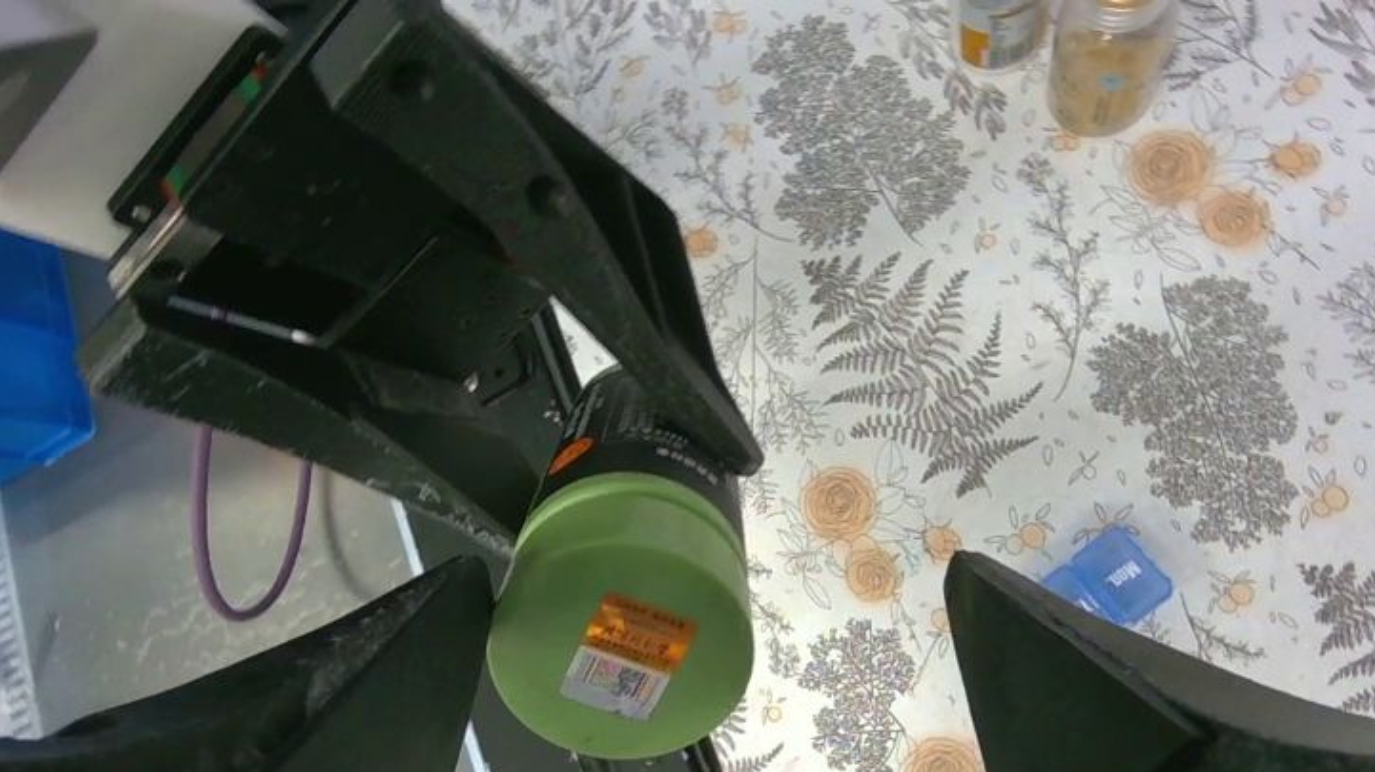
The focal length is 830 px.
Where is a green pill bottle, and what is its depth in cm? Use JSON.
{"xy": [622, 629], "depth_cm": 15.0}
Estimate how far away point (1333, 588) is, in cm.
37.1
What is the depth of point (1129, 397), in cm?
40.6
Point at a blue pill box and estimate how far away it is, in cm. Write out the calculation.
Position in the image: (1110, 580)
Opposite edges: (1080, 553), (1140, 620)
Size in pixels = sqrt((1140 - 1080)^2 + (620 - 553)^2) = 90 px
Real size ≈ 3.9 cm
Distance = focal length * real size / size in pixels = 830 * 3.9 / 90 = 36.0 cm
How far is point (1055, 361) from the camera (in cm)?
41.9
